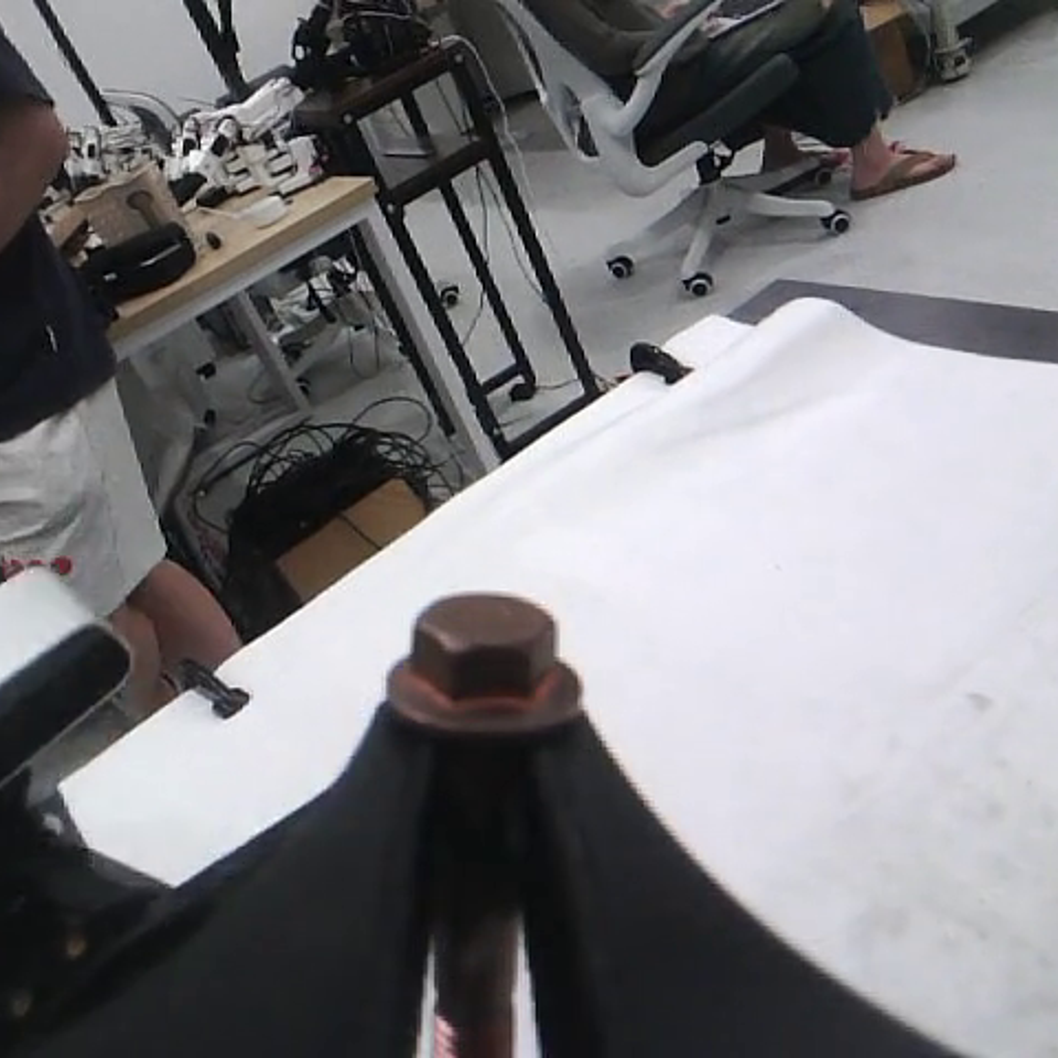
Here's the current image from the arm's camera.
Do you think the bare copper bolt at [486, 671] is narrow enough for the gripper fingers if they open to 3 cm? True or false? Answer: true
The bare copper bolt is where the cardboard box at [391, 508] needs to go. Does it have to move closer to the camera or farther from the camera? Answer: closer
